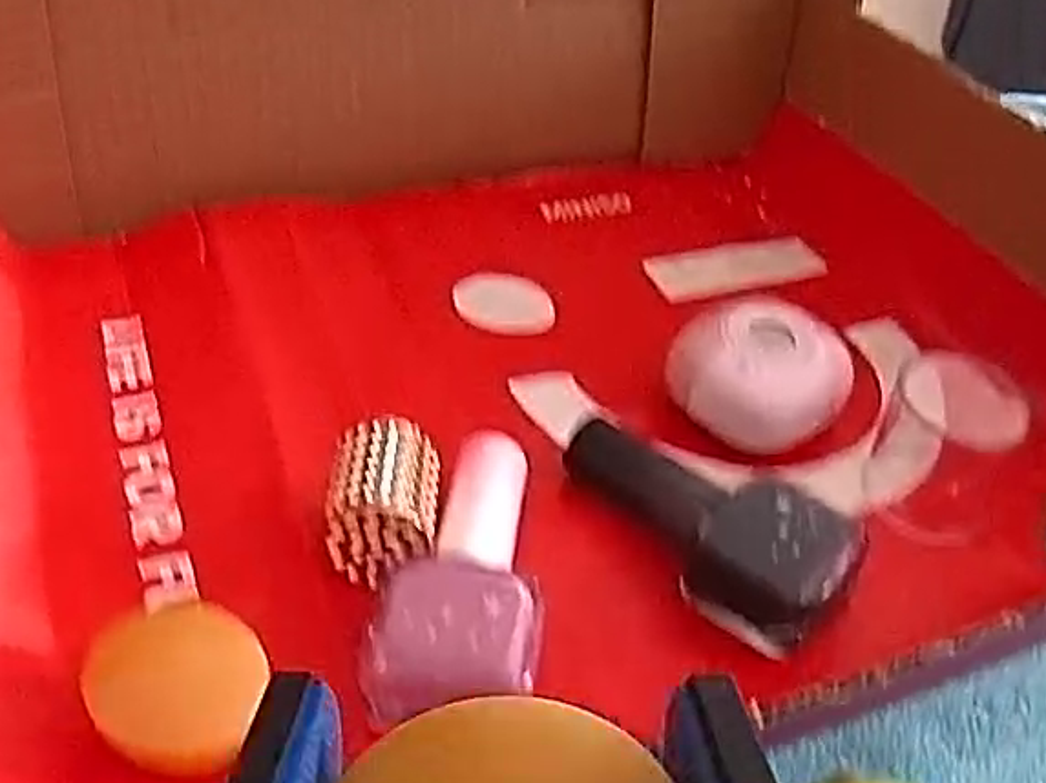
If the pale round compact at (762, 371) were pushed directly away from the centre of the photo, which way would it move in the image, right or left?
right
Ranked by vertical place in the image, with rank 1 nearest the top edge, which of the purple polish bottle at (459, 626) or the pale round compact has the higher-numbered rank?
the purple polish bottle
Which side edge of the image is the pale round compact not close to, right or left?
left
